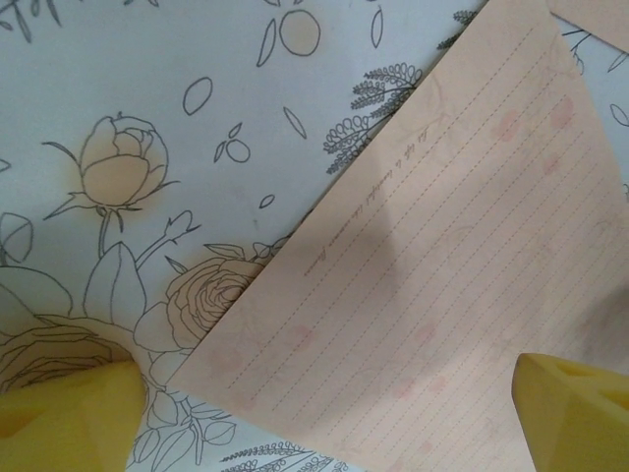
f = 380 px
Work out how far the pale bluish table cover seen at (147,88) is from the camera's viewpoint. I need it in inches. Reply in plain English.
2.9 inches.

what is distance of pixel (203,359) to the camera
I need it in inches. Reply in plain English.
Estimated at 3.9 inches.

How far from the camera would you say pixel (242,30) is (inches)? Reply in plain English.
Depth: 3.0 inches.

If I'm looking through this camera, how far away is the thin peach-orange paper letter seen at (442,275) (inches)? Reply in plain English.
The thin peach-orange paper letter seen at (442,275) sits about 4.8 inches away.

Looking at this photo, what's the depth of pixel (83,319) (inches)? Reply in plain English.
Roughly 3.3 inches.

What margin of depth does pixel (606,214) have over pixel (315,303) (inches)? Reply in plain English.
Roughly 1.4 inches.

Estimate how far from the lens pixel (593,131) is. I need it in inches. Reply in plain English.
It's about 4.9 inches away.

